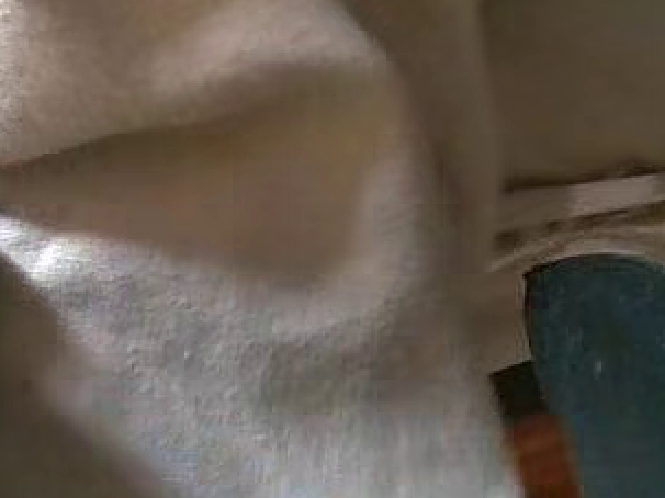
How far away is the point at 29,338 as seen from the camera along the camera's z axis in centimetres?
9.3

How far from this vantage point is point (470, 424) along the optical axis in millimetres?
113

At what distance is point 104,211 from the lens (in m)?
0.091

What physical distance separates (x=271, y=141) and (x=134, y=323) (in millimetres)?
25

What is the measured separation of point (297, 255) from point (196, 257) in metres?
0.011

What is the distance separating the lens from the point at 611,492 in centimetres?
8.8

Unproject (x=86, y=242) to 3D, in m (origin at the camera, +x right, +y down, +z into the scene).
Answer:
(-0.026, -0.001, 0.091)

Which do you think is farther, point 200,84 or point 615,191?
point 615,191

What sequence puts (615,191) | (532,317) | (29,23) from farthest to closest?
1. (615,191)
2. (532,317)
3. (29,23)

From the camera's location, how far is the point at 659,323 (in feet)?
0.264

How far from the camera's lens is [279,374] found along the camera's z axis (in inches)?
3.85

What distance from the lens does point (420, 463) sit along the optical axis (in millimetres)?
108

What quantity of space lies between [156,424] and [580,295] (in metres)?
0.047

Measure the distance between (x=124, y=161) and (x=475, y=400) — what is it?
5.4 cm

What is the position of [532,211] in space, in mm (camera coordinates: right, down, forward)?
(50, -10, 231)

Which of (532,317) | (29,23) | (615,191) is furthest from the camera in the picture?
(615,191)

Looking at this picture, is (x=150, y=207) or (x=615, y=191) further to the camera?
(x=615, y=191)

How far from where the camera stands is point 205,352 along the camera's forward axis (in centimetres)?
9.5

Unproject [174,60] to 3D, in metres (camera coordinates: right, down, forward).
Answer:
(-0.016, -0.018, 0.084)

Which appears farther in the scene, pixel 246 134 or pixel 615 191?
pixel 615 191

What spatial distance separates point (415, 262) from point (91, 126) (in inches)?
1.55

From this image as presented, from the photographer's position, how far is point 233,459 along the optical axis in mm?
99
